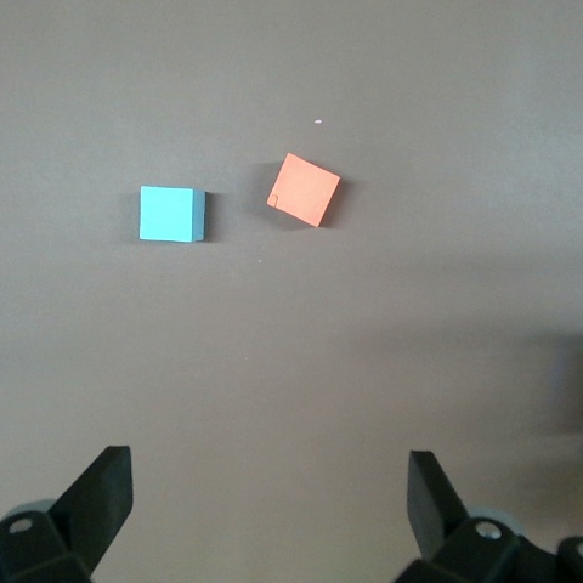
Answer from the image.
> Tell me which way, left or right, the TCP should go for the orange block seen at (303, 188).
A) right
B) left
A
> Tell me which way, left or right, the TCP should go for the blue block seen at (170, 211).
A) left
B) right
A
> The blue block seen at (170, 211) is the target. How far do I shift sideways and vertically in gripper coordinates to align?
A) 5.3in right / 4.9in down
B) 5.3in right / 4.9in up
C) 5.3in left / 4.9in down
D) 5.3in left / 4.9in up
D
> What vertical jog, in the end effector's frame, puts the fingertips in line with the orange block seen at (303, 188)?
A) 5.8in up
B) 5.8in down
A
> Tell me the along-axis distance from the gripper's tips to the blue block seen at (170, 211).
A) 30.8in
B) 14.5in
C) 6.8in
B
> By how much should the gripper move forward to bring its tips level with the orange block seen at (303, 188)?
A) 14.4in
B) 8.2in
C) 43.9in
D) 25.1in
A
